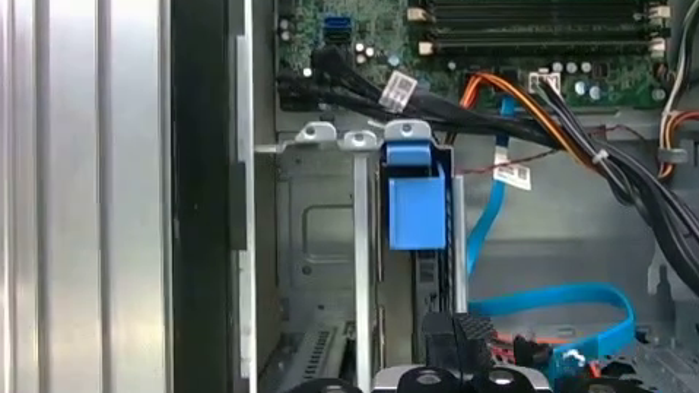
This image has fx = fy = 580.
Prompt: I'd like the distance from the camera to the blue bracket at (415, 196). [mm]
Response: 217 mm

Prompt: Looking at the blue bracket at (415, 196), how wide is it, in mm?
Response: 22 mm

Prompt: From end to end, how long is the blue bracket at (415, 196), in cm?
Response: 4.0 cm

